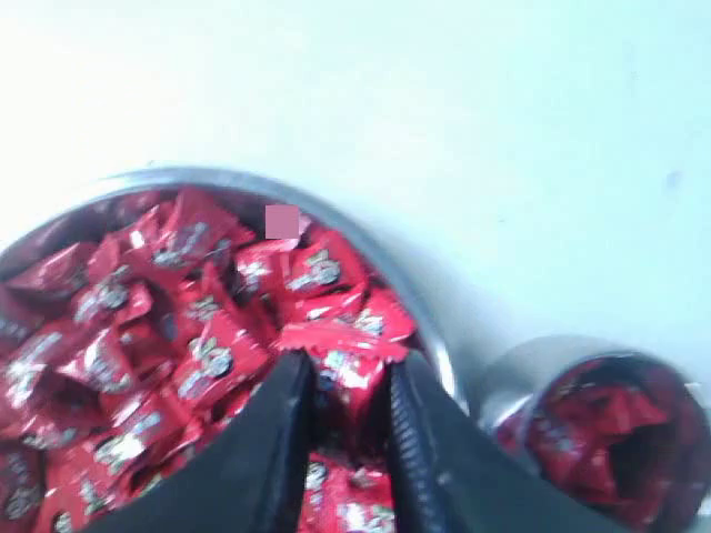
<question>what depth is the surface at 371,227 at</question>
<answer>About 26.2cm</answer>
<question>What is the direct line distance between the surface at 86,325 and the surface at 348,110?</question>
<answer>About 15.4cm</answer>
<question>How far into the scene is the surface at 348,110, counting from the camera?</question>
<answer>About 26.8cm</answer>
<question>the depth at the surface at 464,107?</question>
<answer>About 26.7cm</answer>
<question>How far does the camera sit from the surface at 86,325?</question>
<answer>About 23.8cm</answer>
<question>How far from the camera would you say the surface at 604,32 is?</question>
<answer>About 26.9cm</answer>
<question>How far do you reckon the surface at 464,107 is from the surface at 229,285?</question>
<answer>About 14.1cm</answer>
